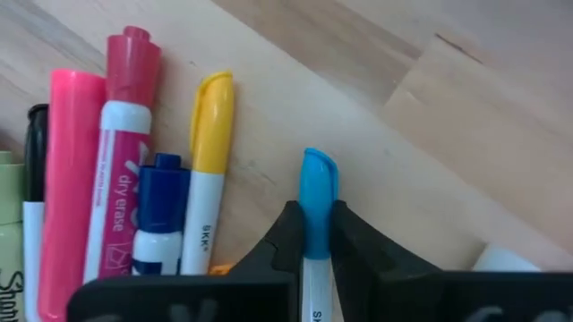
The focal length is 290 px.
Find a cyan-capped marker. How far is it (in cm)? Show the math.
Pixel: (319, 173)
Endpoints: (314, 259), (321, 151)
Size in the image = √((321 − 314)² + (259 − 151)²) = 108 px
Actual size ≈ 3.8 cm
Distance from the camera = focal length × actual size / size in the image = 290 × 3.8 / 108 = 10.2 cm
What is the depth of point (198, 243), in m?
0.108
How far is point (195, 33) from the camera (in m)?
0.118
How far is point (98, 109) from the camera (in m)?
0.108
